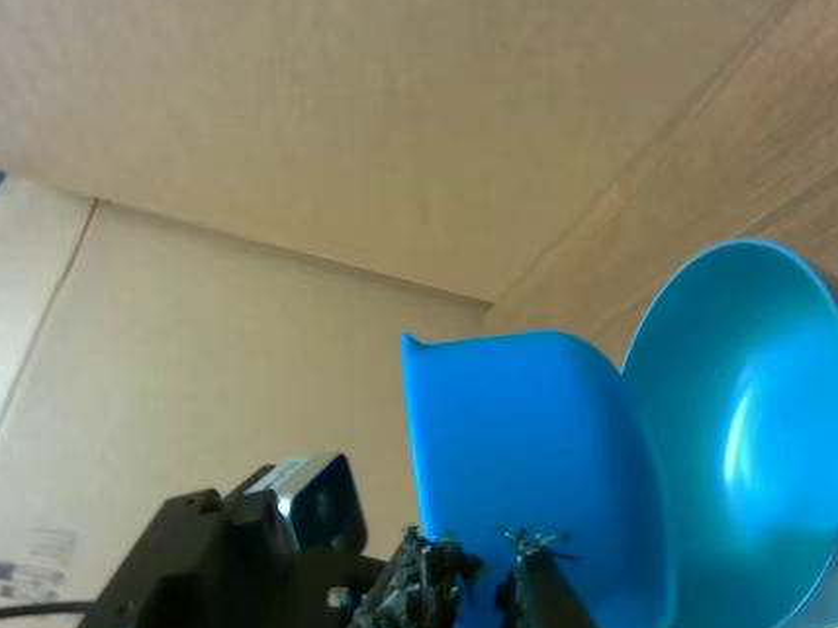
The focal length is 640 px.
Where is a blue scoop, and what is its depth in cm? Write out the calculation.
Position in the image: (531, 458)
Edges: (421, 517), (662, 485)
Size in the image = sqrt((662 - 421)**2 + (517 - 485)**2) = 243 px
Actual size ~ 4.5 cm
Depth = focal length * actual size / size in the image = 640 * 4.5 / 243 = 11.9 cm
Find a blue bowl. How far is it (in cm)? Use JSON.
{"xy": [776, 378], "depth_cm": 31.3}
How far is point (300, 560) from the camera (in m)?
0.170
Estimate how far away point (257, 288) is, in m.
0.979
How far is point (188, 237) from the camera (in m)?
0.956
